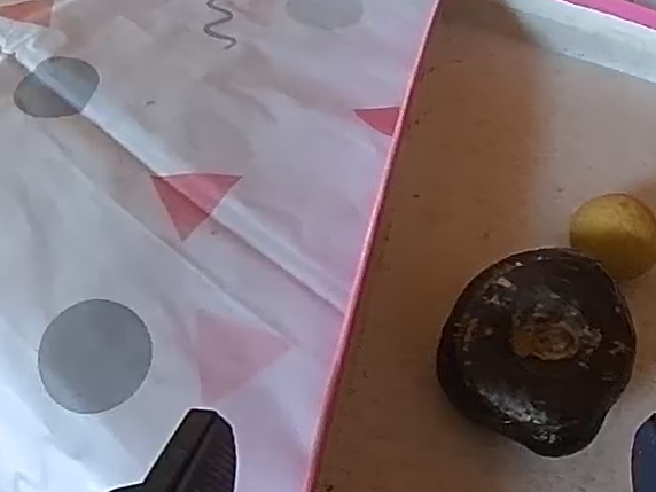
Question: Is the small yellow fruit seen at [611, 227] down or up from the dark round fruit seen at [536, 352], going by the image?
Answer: Up.

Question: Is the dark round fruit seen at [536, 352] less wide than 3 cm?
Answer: No.

